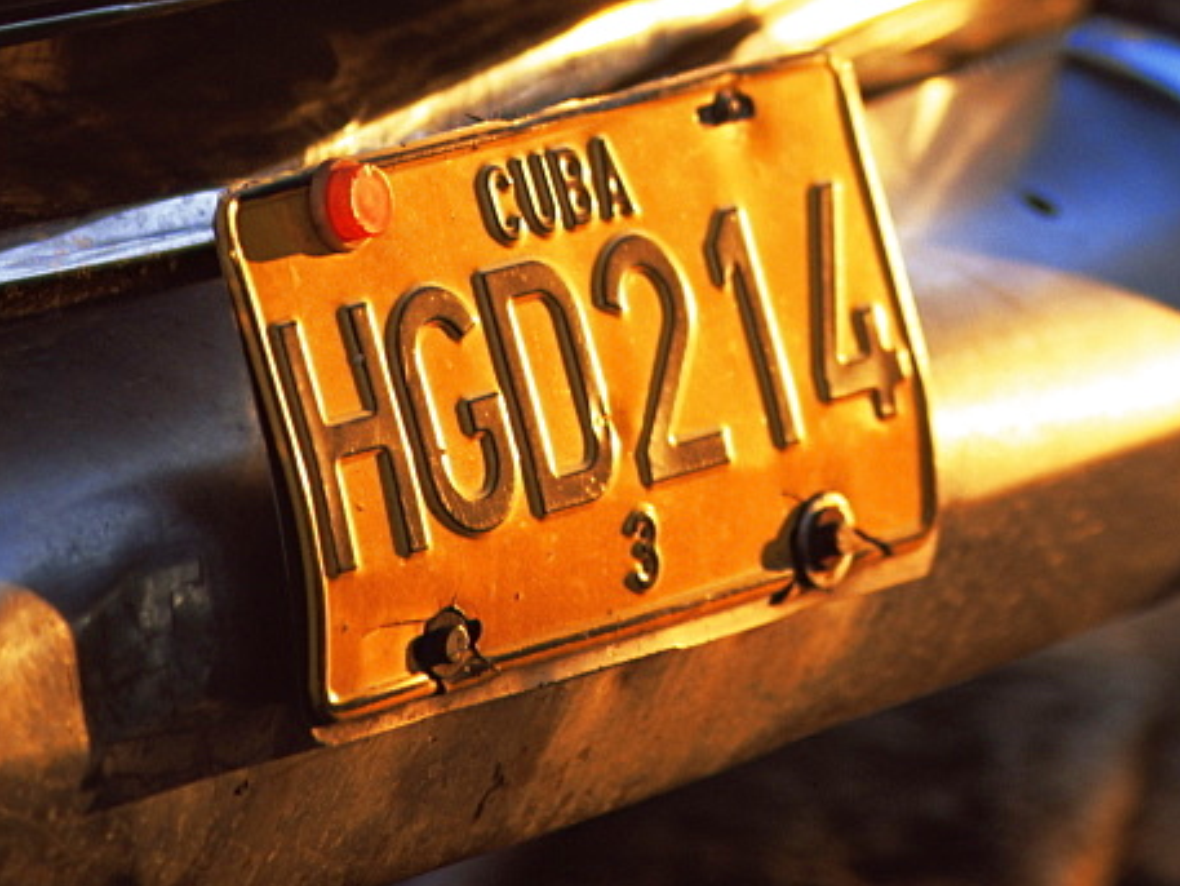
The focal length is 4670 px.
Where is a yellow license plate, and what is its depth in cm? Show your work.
Position in the image: (587, 383)
Edges: (282, 481), (902, 285)
Size in the image = √((902 - 282)² + (481 - 285)²) = 650 px
True size ≈ 19.6 cm
Distance from the camera = focal length · true size / size in the image = 4670 · 19.6 / 650 = 140.8 cm
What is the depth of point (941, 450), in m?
1.500
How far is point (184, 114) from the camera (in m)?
1.457
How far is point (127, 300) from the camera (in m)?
1.420
